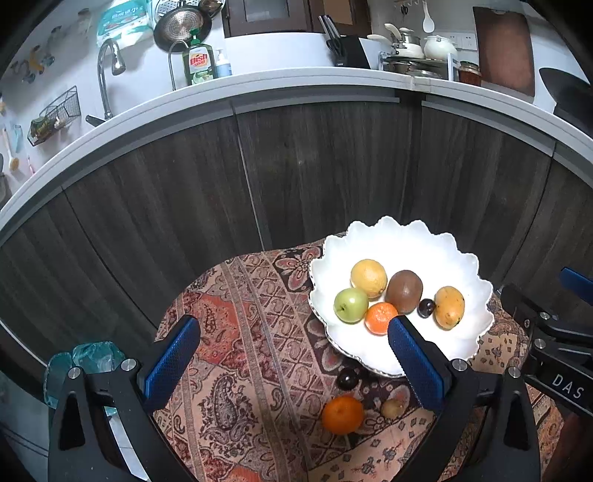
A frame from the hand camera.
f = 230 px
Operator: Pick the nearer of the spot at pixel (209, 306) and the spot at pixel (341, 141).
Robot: the spot at pixel (209, 306)
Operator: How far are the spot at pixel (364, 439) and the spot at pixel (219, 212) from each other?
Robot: 47.3 cm
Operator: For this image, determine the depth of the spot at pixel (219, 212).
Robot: 46.2 cm
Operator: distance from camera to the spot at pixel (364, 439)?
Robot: 18.8 cm
